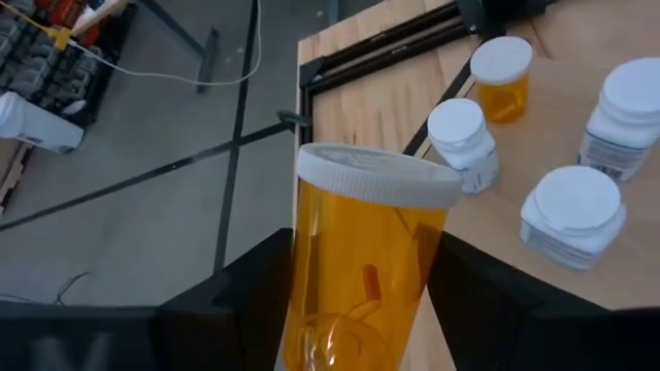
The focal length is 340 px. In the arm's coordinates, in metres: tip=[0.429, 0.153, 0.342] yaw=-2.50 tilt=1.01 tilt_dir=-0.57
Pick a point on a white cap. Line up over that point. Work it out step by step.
White cap: pixel (372, 175)
Going straight down, the gripper lands at: (363, 246)
Error right in the picture ≈ 0.019 m
Error up in the picture ≈ -0.001 m
Picture right, in the arm's axes = (cos(yaw), sin(yaw)) = (cos(-2.50), sin(-2.50)) = (-0.801, -0.598)
Picture up, in the arm's axes = (-sin(yaw), cos(yaw)) = (0.598, -0.801)
Move = error right × picture right + error up × picture up = 0.019 × (-0.801, -0.598) + (-0.001) × (0.598, -0.801) = (-0.016, -0.011) m
Goal = tip + move = (0.429, 0.153) + (-0.016, -0.011) = (0.413, 0.142) m
Length of the move = √((-0.016)² + (-0.011)²) = 0.019 m
Lined up already (within 0.02 m)? 0.019 < 0.02, so yes
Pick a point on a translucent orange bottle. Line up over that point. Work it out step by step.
Translucent orange bottle: pixel (378, 195)
Going straight down, the gripper lands at: (363, 246)
Error right in the picture ≈ 0.020 m
Error up in the picture ≈ -0.004 m
Picture right, in the arm's axes = (cos(yaw), sin(yaw)) = (cos(-2.50), sin(-2.50)) = (-0.801, -0.598)
Picture up, in the arm's axes = (-sin(yaw), cos(yaw)) = (0.598, -0.801)
Move = error right × picture right + error up × picture up = 0.020 × (-0.801, -0.598) + (-0.004) × (0.598, -0.801) = (-0.018, -0.009) m
Goal = tip + move = (0.429, 0.153) + (-0.018, -0.009) = (0.411, 0.144) m
Length of the move = √((-0.018)² + (-0.009)²) = 0.02012 m
Lined up already (within 0.02 m)? 0.02012 ≥ 0.02, so no
